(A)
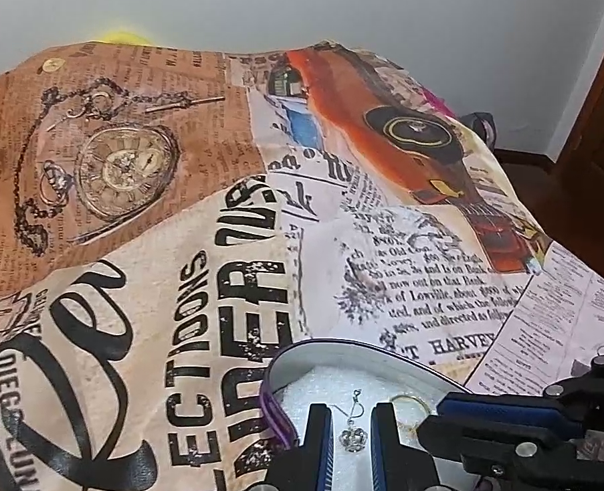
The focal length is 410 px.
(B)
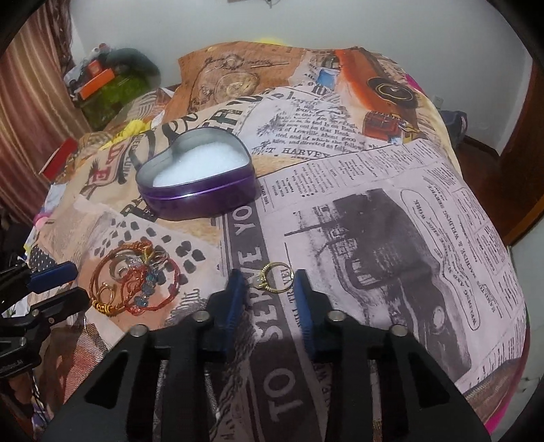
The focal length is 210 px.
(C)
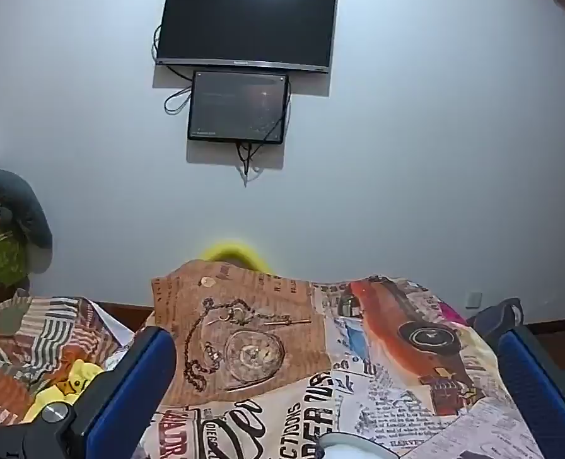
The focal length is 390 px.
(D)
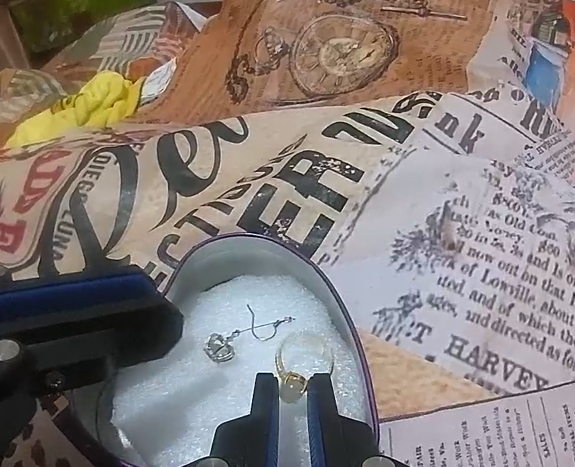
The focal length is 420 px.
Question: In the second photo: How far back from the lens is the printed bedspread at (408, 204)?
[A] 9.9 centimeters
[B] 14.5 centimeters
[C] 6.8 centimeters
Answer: [B]

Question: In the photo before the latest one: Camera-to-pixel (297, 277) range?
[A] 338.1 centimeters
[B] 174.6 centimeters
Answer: [B]

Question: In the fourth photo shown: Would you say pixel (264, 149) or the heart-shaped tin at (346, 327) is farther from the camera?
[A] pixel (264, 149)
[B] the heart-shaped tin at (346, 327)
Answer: [A]

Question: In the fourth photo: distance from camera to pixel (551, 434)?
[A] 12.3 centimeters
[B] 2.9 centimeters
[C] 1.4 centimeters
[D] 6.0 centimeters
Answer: [A]

